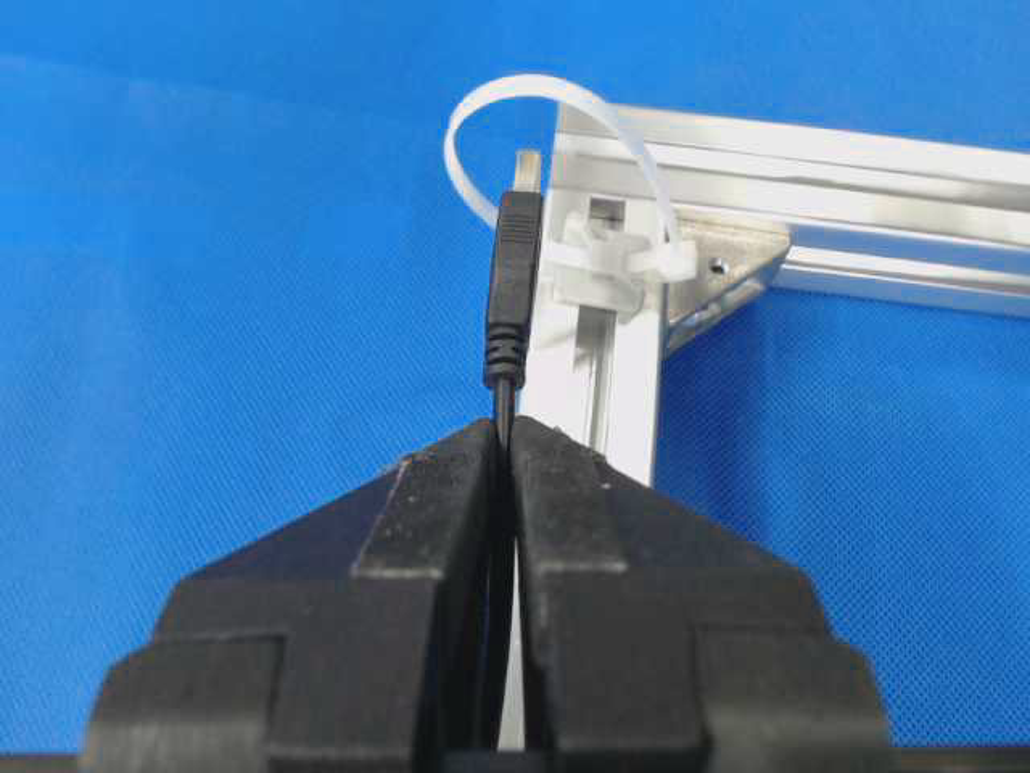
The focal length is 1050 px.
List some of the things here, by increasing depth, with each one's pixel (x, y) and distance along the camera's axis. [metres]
1. white cable tie: [522, 86], 0.184 m
2. silver aluminum frame: [791, 206], 0.245 m

